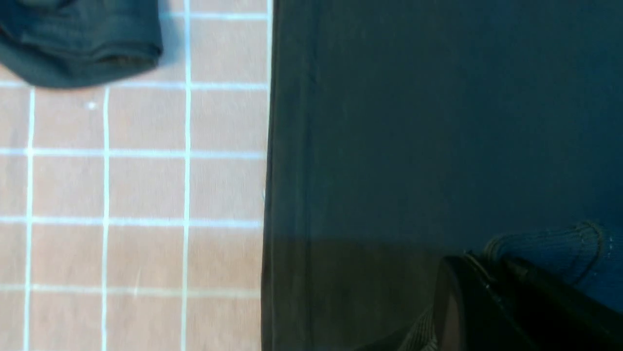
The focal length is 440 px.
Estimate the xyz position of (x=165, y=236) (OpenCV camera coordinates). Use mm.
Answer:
(-84, 32, 252)

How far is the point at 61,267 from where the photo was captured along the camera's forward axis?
0.255 metres

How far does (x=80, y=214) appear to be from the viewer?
25.5cm

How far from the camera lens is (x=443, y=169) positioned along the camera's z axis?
24.1cm

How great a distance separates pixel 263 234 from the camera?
0.817 ft

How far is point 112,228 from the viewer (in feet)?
0.832

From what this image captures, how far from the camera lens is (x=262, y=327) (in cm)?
24.8

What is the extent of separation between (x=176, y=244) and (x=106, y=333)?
65mm

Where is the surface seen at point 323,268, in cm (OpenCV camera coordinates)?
(0.6, 4.9, 24.5)

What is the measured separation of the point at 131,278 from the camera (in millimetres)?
253

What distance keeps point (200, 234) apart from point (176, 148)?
0.167 feet

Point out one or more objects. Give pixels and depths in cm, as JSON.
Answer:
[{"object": "ribbed cuff", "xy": [559, 242], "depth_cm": 12.3}]

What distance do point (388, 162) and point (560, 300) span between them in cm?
15.7

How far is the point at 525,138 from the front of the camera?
0.240 metres

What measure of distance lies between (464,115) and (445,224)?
6.0 cm
